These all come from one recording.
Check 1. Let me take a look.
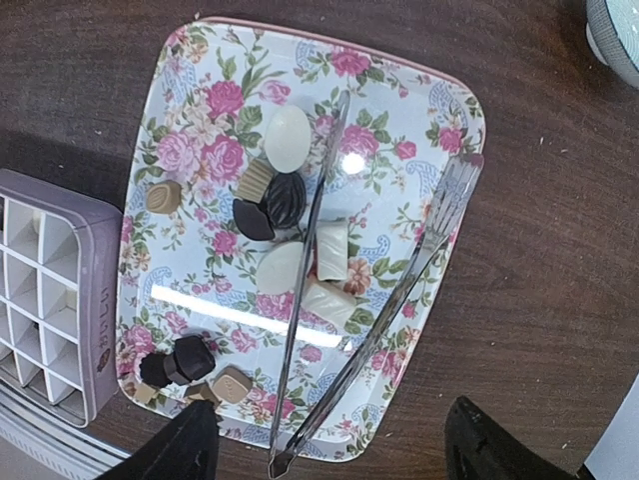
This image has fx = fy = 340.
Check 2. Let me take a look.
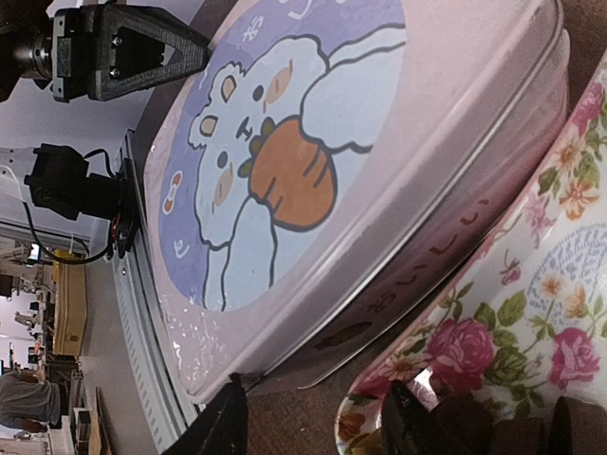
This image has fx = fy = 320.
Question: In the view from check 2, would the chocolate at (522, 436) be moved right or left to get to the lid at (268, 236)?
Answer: left

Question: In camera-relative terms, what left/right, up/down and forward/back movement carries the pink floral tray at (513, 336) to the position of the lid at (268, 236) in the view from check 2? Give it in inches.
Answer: left by 3 inches; up by 1 inch; forward by 0 inches

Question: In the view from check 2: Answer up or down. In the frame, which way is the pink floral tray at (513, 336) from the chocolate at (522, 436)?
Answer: up

